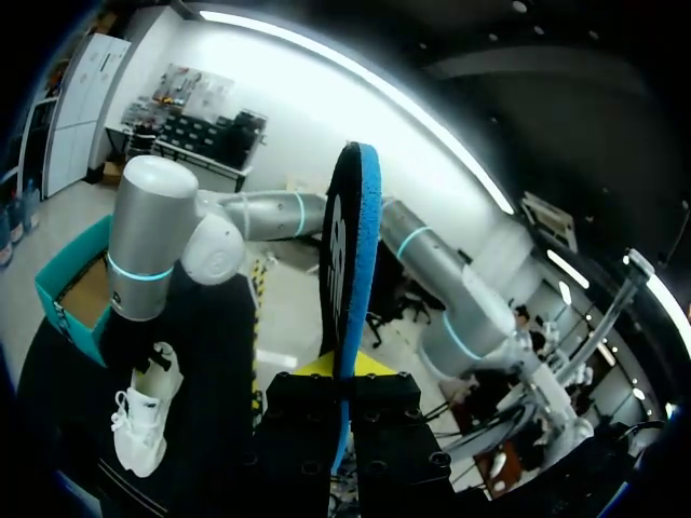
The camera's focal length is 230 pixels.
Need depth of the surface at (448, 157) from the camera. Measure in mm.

About 3034mm.

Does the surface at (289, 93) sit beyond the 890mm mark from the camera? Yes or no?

Yes.

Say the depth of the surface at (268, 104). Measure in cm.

Approximately 214.6cm.

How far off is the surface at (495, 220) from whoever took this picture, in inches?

The camera is 155.1in from the surface at (495, 220).

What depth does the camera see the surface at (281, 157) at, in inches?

Close to 101.8in.

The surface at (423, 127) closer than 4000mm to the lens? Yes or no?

Yes.

